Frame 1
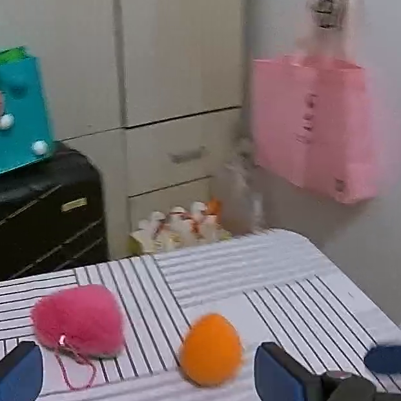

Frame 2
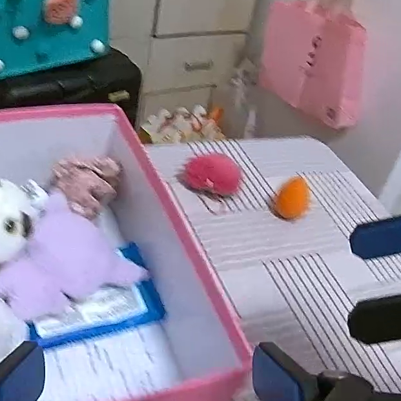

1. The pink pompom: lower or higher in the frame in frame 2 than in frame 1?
higher
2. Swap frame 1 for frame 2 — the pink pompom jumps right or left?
right
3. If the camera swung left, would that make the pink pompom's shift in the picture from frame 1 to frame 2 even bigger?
yes
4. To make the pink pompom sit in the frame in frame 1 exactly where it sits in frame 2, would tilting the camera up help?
no
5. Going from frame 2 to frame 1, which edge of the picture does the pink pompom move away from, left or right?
right
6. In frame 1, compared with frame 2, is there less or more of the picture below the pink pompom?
less
